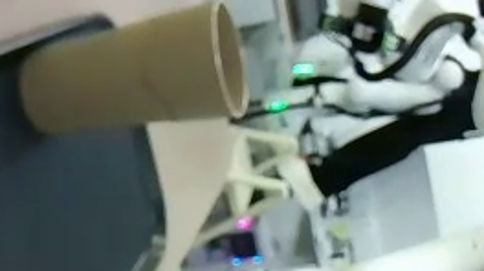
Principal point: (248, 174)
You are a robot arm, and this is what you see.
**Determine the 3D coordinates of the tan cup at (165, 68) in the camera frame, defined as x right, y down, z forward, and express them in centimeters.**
[-5.9, -7.4, 45.0]

